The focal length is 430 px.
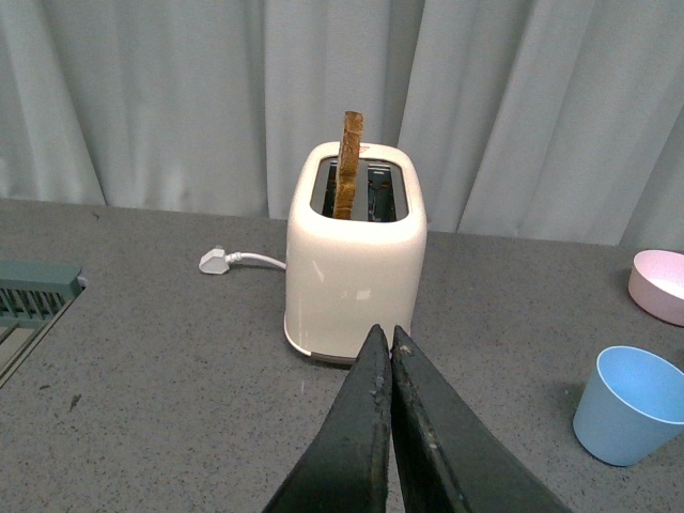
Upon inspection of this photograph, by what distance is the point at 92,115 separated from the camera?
0.63 metres

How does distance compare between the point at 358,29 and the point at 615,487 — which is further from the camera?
the point at 358,29

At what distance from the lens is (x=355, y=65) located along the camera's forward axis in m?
0.56

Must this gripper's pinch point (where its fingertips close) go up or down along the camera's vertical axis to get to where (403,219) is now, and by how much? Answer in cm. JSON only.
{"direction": "up", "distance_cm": 5.6}

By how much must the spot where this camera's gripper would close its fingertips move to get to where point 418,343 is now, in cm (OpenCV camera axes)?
(7.6, 7.3, 38.1)

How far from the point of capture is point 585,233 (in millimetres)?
681

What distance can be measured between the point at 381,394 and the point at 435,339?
433 mm

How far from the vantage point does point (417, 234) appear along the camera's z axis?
0.37 metres

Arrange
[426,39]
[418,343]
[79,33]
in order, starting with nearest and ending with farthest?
[418,343], [426,39], [79,33]

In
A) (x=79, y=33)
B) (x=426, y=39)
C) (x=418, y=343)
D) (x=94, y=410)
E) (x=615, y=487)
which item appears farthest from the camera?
(x=79, y=33)

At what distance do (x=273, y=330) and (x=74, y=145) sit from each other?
438mm

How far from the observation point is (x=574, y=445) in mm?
388

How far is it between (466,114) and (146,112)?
459mm

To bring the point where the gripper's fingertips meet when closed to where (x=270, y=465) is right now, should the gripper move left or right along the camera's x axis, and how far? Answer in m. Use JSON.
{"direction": "left", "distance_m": 0.069}

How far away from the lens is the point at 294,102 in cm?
58.7

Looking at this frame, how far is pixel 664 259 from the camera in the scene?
60.8 cm

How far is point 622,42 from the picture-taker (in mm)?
519

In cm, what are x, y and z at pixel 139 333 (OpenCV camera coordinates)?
(-22.3, 7.9, 46.9)

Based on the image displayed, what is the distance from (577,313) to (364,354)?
550 mm

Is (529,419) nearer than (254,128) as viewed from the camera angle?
Yes

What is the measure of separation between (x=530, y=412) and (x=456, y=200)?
350 millimetres

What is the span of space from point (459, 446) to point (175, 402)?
39.1 cm

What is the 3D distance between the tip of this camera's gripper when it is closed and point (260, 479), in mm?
299

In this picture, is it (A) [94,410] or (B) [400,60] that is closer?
(A) [94,410]

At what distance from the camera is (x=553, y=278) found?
60.8 centimetres

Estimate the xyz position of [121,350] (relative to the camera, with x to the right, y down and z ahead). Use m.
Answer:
(-0.232, 0.092, 0.447)

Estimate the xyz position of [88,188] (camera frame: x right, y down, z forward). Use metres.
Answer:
(-0.408, -0.120, 0.682)
